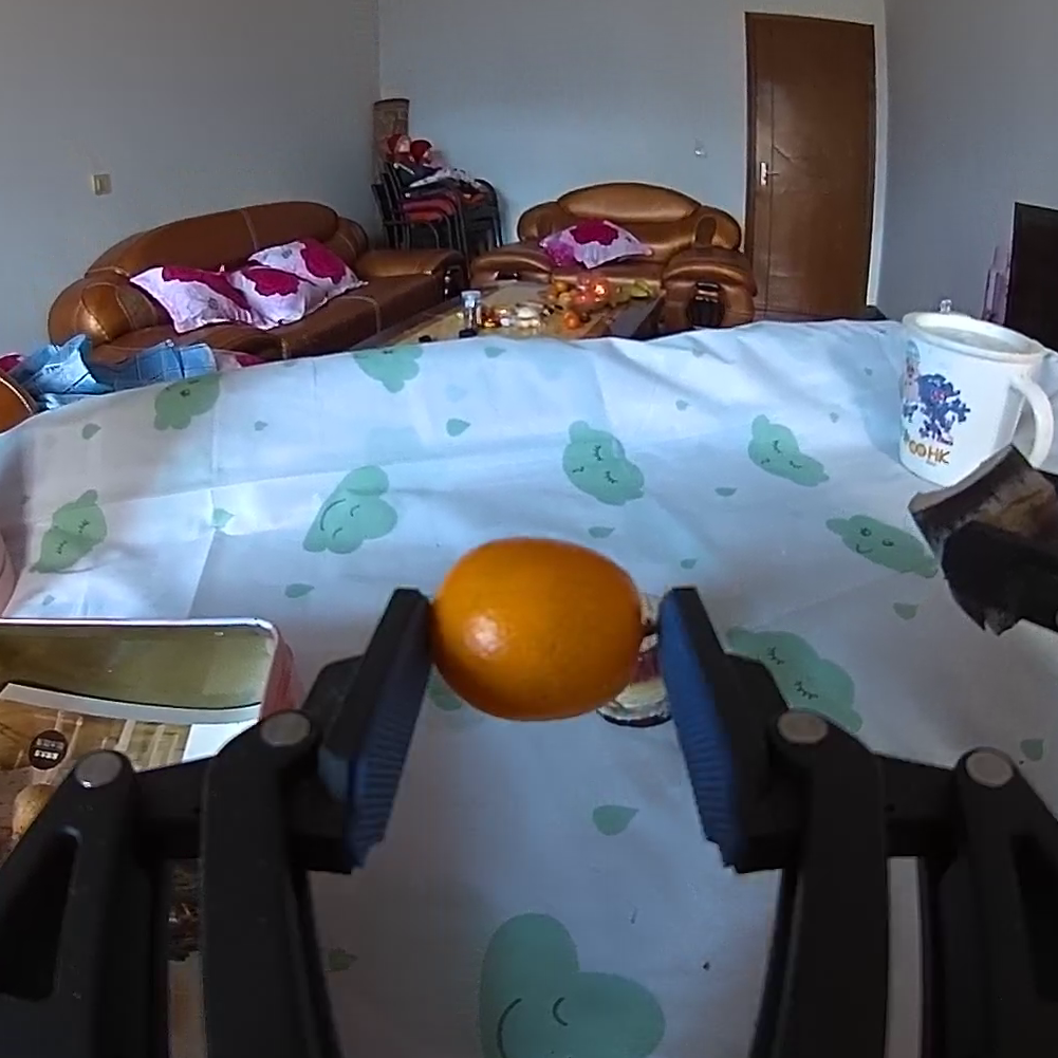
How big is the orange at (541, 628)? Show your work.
Physical size ≈ 3.7 cm
Edges: (432, 628), (643, 628)
Size in the image = 643 - 432 = 211 px
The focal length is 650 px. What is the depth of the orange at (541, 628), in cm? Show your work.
Depth = focal length * physical size / size in the image = 650 * 3.7 / 211 = 11.4 cm
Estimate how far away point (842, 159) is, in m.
3.617
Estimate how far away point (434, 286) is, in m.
3.271
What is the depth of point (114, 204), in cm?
224.2
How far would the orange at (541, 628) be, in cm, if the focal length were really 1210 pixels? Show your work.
Depth = focal length * physical size / size in the image = 1210 * 3.7 / 211 = 21.2 cm
